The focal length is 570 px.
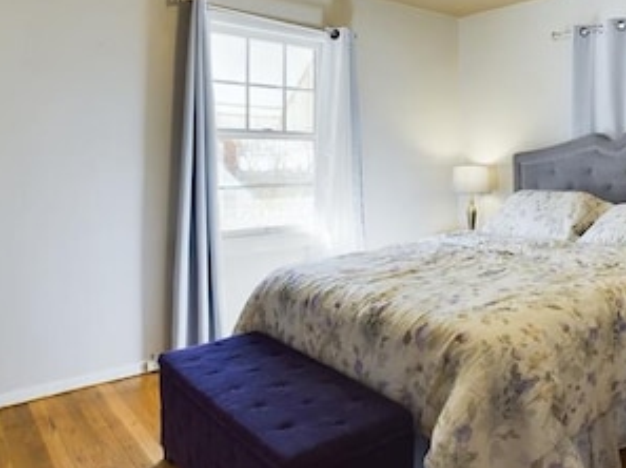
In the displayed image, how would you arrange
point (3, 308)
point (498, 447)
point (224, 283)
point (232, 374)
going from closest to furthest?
1. point (498, 447)
2. point (232, 374)
3. point (3, 308)
4. point (224, 283)

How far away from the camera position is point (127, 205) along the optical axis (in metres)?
3.52

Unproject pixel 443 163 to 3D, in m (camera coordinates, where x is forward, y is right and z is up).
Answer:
(4.65, 1.11, 0.59)

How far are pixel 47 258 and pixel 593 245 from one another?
2814mm

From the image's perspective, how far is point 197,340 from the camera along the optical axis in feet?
11.9

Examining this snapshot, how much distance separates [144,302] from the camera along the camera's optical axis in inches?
142

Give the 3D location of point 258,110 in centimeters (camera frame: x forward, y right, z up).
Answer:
(388, -32, 83)

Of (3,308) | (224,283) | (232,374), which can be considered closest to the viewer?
(232,374)

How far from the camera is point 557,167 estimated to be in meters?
3.73

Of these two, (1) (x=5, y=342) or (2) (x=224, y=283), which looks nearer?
(1) (x=5, y=342)

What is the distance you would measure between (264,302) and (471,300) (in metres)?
1.01

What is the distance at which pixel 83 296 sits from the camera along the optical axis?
136 inches

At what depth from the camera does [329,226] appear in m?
4.13

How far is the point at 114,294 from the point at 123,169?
68 cm

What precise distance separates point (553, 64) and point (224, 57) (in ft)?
7.51

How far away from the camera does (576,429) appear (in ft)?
6.04

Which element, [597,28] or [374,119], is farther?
[374,119]

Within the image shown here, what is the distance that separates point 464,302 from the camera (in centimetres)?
204

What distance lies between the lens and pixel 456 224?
476cm

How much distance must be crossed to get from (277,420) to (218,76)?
243 cm

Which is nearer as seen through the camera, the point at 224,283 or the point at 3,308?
the point at 3,308

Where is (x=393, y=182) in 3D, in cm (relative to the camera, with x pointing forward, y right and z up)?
(440, 64, 41)

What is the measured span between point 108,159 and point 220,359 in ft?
5.02
